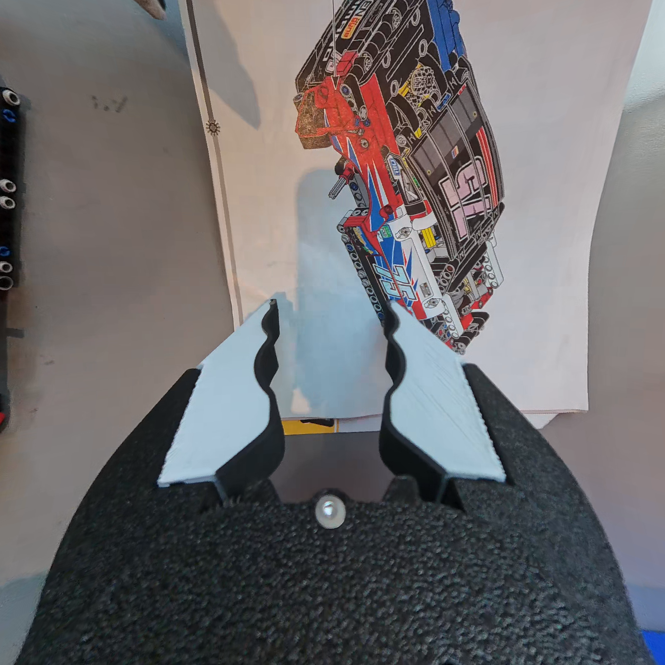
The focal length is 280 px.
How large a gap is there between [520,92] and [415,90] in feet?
0.15

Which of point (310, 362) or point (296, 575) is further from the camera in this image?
point (310, 362)

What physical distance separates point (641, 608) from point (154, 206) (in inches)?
15.17

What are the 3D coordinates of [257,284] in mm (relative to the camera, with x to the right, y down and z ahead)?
(-41, -26, 152)

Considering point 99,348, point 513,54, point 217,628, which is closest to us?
point 217,628

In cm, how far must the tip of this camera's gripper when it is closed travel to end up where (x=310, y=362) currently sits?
3.4

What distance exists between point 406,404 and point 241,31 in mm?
156

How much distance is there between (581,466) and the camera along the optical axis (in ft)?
0.55

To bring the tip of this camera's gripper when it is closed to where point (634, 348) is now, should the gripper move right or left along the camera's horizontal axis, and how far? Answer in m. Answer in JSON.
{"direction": "right", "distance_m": 0.171}

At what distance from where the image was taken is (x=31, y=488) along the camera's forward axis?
0.17 m

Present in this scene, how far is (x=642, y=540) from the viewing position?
175 millimetres

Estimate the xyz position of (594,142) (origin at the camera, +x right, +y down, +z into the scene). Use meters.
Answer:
(0.123, -0.089, 0.131)

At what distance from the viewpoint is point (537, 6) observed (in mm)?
111

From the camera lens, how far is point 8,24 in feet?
0.44

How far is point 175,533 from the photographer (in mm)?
48

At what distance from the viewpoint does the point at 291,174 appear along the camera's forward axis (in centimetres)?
13.7

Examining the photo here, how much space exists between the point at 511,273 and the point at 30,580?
1.132 ft

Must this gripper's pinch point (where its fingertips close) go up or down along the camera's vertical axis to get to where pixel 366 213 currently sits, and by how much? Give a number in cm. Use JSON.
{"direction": "up", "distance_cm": 4.7}

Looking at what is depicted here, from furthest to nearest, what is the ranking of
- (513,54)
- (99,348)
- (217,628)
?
1. (99,348)
2. (513,54)
3. (217,628)

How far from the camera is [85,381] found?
16.0 cm

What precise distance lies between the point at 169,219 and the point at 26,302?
93mm

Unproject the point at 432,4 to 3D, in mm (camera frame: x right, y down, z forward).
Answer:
(40, -130, 111)

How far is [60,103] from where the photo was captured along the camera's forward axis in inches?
5.48

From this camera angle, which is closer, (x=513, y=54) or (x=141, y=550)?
(x=141, y=550)

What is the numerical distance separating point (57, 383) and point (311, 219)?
0.17 metres

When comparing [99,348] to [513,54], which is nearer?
[513,54]

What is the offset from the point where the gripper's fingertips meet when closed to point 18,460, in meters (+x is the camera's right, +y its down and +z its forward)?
(-0.186, 0.090, 0.013)
